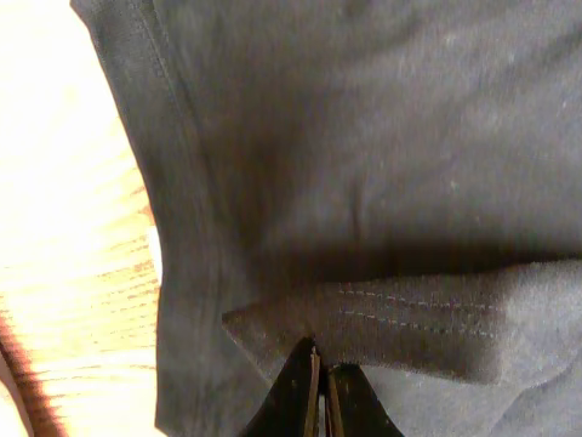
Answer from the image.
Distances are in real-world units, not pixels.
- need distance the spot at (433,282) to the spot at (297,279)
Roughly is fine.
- Around 0.06m.
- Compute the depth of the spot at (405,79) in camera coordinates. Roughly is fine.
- Around 0.15m.
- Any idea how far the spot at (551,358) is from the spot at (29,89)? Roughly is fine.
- Around 0.25m.
